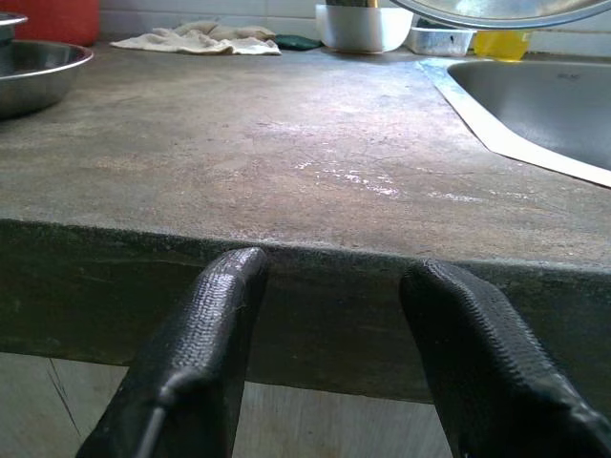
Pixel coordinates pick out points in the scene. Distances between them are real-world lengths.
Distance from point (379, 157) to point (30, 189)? 6.3 in
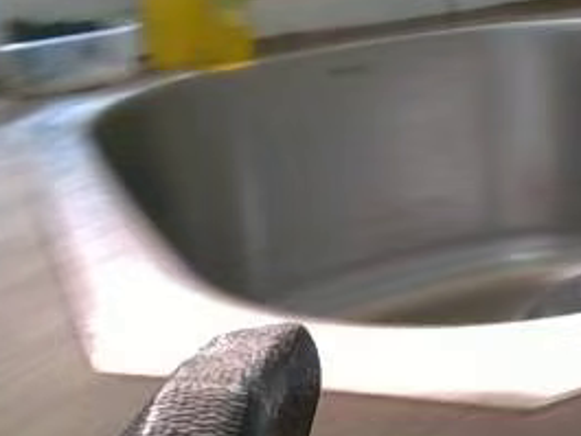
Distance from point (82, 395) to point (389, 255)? 19.7 in
